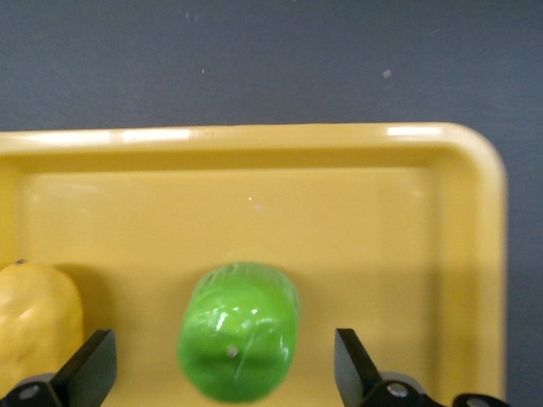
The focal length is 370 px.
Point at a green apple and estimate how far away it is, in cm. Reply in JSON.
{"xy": [240, 332], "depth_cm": 17.3}
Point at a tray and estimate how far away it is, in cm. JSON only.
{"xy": [249, 144], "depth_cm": 22.7}
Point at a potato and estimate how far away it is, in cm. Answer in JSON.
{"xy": [26, 328], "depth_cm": 20.0}
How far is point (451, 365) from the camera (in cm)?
23.8
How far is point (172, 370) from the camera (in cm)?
25.5
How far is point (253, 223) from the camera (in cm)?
25.0
